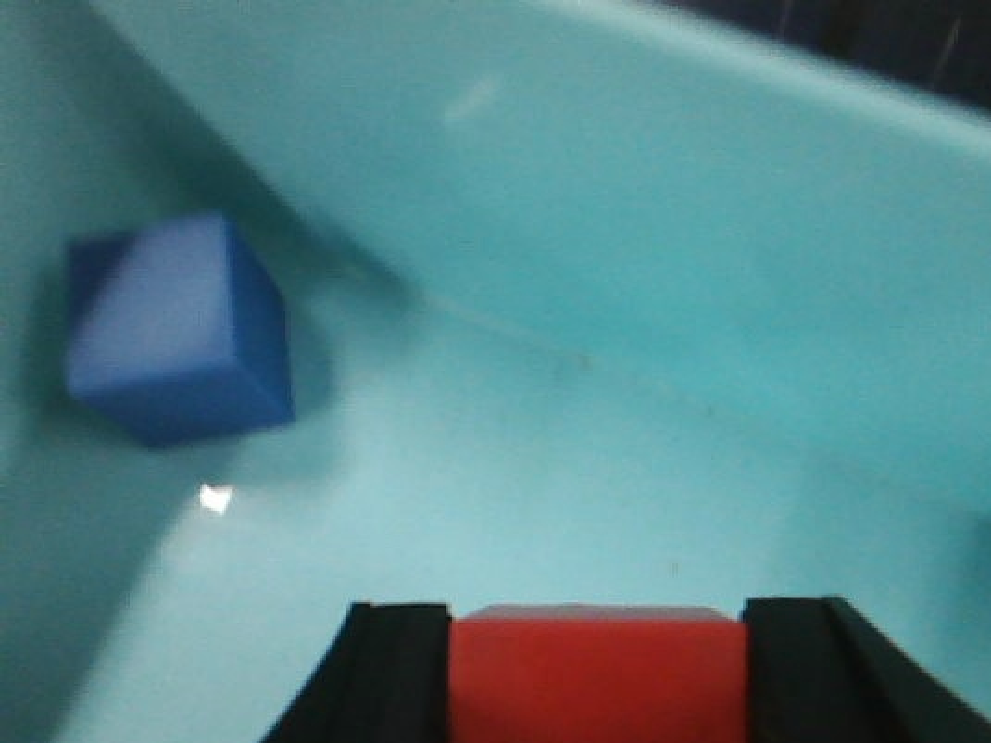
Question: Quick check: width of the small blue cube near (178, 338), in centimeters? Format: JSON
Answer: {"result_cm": 4.7}

